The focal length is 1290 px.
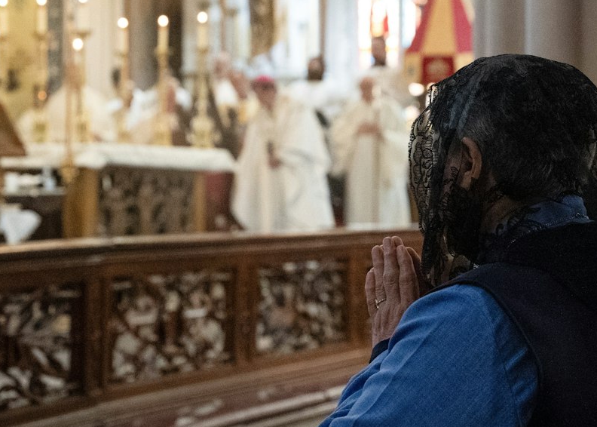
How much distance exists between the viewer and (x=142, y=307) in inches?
211

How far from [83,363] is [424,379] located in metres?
3.73

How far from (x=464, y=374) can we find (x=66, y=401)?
369cm

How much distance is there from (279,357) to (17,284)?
5.93ft

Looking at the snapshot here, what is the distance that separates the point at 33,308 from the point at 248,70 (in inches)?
360

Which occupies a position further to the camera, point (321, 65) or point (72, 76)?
point (321, 65)

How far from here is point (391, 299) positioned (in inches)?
60.6

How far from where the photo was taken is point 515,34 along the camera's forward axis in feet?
15.2

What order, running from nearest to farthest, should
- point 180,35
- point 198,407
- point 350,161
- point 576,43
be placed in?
point 576,43 < point 198,407 < point 350,161 < point 180,35

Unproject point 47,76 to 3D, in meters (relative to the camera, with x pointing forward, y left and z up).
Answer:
(12.29, 2.41, 1.32)

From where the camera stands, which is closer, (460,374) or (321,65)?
(460,374)

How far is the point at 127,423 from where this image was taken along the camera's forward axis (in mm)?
4912

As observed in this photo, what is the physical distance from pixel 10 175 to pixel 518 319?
8614 mm

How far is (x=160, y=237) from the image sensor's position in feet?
17.6

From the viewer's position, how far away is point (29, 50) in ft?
42.4

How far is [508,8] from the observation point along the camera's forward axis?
15.2ft

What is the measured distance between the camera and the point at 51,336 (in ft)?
15.6

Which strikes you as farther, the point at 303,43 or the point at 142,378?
the point at 303,43

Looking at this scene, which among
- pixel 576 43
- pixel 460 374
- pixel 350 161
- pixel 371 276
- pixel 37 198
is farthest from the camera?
pixel 350 161

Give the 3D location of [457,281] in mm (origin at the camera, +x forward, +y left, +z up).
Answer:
(1349, -165, -70)

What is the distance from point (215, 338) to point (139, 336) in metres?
0.73

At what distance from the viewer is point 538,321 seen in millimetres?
1299

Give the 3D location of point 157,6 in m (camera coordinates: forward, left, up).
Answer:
(13.75, 1.52, 2.23)
